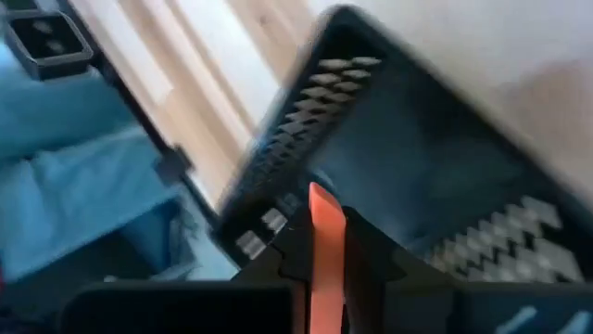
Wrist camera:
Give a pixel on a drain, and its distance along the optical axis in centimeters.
No drain in view, so I can't say.

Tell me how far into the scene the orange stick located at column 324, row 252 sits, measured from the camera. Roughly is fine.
I'd say 8 centimeters.

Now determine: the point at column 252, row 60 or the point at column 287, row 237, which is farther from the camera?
My answer is the point at column 252, row 60.

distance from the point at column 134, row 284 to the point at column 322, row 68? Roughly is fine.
I'd say 10 centimeters.

